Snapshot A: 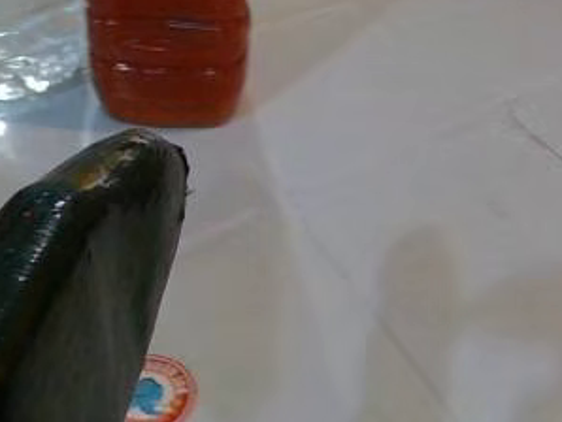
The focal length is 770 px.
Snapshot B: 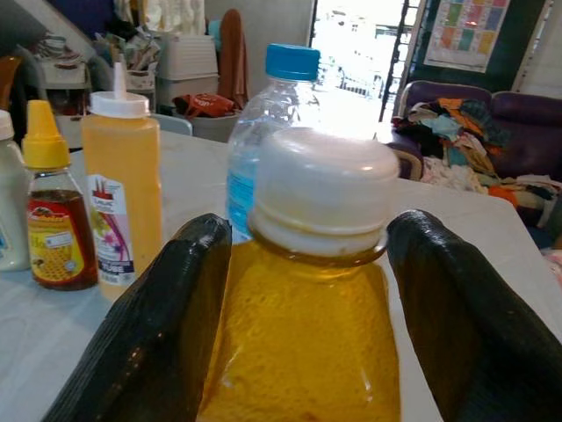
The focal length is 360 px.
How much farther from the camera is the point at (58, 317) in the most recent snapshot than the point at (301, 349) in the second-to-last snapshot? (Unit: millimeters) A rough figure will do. 71 millimetres
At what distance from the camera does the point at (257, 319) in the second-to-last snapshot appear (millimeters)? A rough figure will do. 216 millimetres
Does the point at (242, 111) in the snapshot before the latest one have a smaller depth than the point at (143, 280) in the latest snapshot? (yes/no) No
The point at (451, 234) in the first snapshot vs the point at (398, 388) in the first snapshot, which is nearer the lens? The point at (398, 388) in the first snapshot
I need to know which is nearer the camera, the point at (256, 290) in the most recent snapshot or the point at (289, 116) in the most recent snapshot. The point at (256, 290) in the most recent snapshot
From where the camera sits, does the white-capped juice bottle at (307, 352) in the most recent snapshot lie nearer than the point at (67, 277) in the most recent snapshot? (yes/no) Yes
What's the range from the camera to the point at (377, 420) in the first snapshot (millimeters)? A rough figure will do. 193 millimetres
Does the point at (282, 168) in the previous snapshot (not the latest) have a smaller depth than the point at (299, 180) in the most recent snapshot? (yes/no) No
